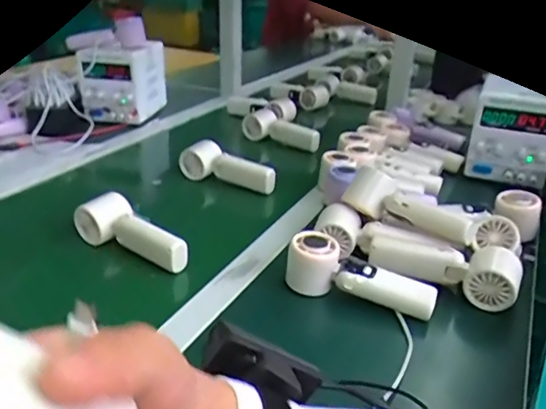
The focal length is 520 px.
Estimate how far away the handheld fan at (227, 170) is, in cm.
86.9
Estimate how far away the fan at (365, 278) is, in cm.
57.2
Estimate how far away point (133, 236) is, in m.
0.629
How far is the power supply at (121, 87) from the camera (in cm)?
118.4
